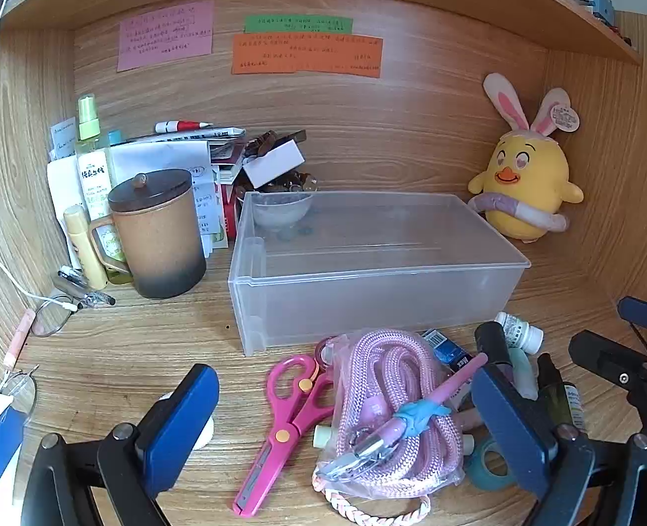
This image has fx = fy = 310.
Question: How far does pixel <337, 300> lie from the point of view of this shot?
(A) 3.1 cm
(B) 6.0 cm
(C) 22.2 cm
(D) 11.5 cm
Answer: C

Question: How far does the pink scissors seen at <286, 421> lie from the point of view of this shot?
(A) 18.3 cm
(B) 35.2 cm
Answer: A

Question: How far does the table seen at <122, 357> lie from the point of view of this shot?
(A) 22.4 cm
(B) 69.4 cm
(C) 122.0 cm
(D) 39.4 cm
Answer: A

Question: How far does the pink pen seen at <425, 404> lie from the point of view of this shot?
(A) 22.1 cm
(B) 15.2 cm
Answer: B

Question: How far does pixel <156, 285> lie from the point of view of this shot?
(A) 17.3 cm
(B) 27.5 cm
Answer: B

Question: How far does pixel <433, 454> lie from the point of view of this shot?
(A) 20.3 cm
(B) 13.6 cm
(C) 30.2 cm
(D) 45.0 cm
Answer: B

